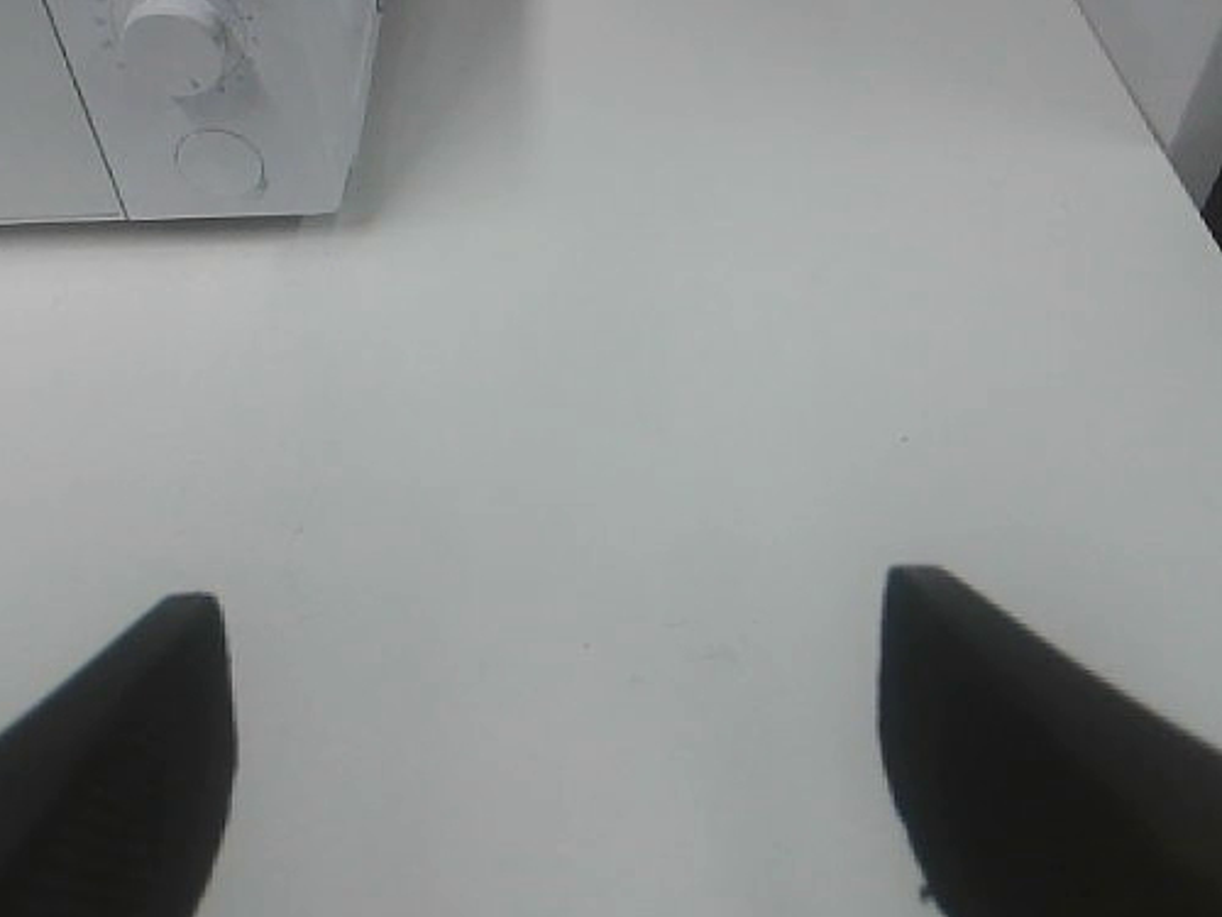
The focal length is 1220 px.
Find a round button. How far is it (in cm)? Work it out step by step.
Location: (221, 162)
Endpoints: (179, 163), (262, 163)
Size in the image = 262 − 179 = 83 px
True size ≈ 3.3 cm
Depth = focal length × true size / size in the image = 1220 × 3.3 / 83 = 48.5 cm
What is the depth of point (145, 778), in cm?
9.5
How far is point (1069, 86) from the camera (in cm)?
60.7
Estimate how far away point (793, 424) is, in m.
0.45
